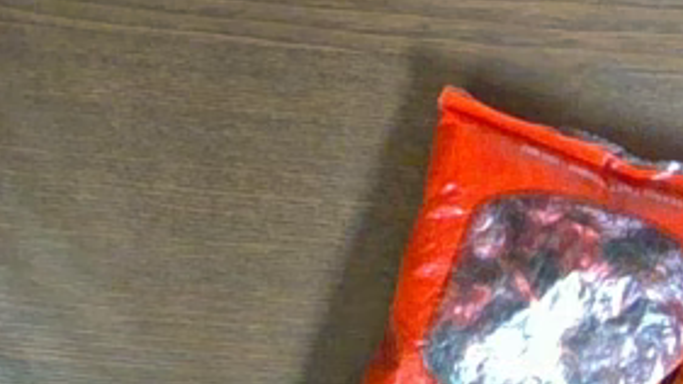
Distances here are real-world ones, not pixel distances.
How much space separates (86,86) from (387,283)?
0.130 m

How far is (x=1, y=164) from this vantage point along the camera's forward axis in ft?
0.927

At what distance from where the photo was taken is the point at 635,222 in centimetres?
25.5

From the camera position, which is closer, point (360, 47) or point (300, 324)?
point (360, 47)

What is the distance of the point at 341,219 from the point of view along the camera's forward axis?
28.5 centimetres

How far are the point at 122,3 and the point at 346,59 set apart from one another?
81 mm

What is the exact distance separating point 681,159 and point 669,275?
4.7cm

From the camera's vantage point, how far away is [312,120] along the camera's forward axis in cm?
27.8

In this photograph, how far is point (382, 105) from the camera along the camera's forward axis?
276 mm

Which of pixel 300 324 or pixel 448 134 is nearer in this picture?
pixel 448 134

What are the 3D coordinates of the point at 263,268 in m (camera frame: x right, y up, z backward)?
(-0.029, -0.028, -0.289)

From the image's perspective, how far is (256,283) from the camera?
11.43 inches

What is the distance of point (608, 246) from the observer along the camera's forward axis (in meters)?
0.254

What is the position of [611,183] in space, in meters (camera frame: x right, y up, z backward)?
(0.084, 0.003, -0.255)

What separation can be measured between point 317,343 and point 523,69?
12.3cm

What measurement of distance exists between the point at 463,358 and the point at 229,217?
0.095 m

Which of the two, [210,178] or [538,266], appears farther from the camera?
[210,178]

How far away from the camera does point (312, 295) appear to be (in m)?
0.291

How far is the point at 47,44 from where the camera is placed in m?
0.273

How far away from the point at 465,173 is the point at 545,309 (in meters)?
0.050

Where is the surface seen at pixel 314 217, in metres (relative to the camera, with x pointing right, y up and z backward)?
(-0.010, -0.009, -0.285)
